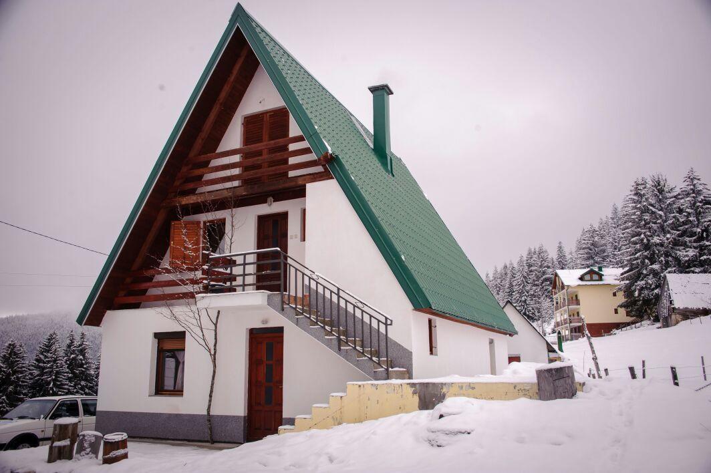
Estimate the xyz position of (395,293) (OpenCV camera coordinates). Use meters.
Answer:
(0.82, 1.18, 10.49)

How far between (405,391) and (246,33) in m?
9.57

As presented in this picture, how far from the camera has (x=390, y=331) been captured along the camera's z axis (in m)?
10.5

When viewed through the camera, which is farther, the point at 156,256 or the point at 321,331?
the point at 156,256

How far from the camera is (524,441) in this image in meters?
5.39

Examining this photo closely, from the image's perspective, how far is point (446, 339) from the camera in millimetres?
12656

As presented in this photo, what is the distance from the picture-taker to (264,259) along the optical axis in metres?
13.3

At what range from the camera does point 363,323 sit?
10633 mm

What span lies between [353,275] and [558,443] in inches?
248

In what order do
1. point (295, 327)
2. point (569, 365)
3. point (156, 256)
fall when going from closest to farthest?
point (569, 365)
point (295, 327)
point (156, 256)

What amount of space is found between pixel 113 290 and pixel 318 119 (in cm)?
743

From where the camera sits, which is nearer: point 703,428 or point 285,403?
point 703,428

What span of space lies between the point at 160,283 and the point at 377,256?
20.6 feet

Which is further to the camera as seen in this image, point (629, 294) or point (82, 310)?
point (629, 294)

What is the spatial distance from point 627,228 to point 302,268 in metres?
45.3

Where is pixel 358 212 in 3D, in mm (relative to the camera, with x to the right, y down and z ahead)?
(65, -529, 10977)

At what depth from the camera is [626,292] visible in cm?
4725

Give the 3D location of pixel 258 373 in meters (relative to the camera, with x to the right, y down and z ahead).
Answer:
(-2.33, 3.29, 12.19)

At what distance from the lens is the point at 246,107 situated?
46.5ft

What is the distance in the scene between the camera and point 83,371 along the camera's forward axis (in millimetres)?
37719

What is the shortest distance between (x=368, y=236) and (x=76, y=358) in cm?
3513

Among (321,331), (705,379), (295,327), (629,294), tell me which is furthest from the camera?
(629,294)

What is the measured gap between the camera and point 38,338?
3562 cm
